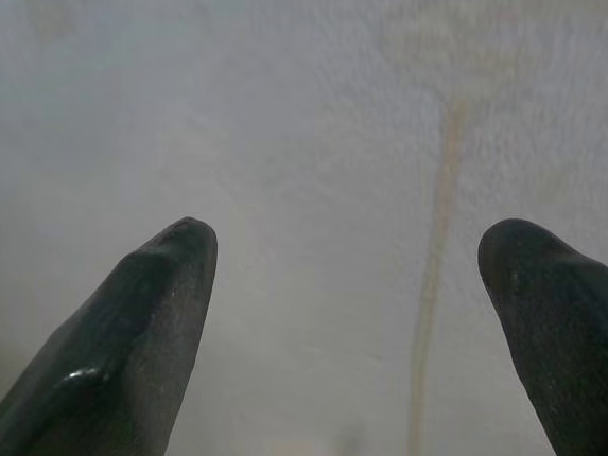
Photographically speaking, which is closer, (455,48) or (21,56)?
(455,48)

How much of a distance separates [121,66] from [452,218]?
173 mm

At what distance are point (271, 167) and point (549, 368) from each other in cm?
15.5

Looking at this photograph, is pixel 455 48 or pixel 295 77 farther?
pixel 295 77

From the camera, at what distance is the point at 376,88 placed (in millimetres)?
166

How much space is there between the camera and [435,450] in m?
0.28

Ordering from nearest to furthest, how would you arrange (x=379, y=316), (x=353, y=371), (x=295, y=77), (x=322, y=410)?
(x=295, y=77) → (x=379, y=316) → (x=353, y=371) → (x=322, y=410)

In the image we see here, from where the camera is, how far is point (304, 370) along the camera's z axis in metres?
0.28

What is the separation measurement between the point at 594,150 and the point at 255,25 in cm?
13.5

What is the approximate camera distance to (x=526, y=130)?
15.2 centimetres

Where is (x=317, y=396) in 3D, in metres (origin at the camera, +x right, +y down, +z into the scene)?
(0.009, 0.114, 0.295)

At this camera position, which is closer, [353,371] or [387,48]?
[387,48]

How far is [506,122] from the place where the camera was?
0.501 ft

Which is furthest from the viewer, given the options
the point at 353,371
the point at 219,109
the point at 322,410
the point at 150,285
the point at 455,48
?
the point at 322,410

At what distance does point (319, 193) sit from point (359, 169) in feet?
0.08

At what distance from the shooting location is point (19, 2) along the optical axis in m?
0.22

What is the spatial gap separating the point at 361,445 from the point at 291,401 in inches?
2.30

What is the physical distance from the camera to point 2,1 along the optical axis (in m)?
0.22

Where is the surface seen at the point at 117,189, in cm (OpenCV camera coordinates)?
(-11.3, -2.4, 26.2)

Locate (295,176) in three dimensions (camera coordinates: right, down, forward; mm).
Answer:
(-4, -25, 204)

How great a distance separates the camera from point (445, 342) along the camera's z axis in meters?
0.22

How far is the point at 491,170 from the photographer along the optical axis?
0.538 feet

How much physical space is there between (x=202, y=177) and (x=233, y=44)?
0.246 feet
